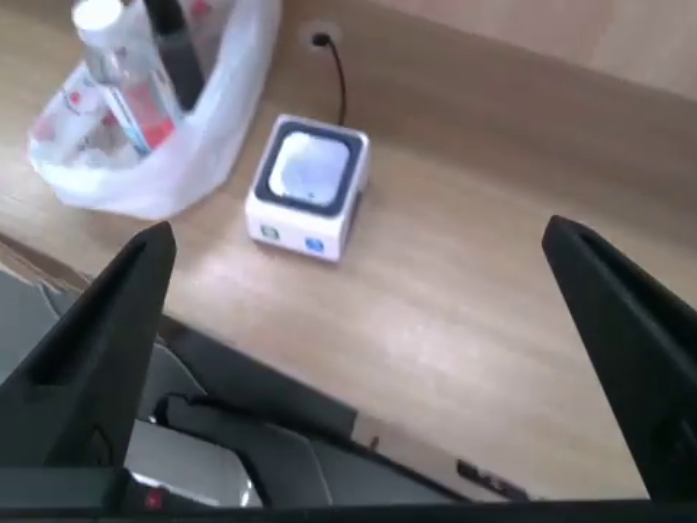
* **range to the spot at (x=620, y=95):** 58 cm
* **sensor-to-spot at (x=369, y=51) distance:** 60 cm
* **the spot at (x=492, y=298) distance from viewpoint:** 46 cm
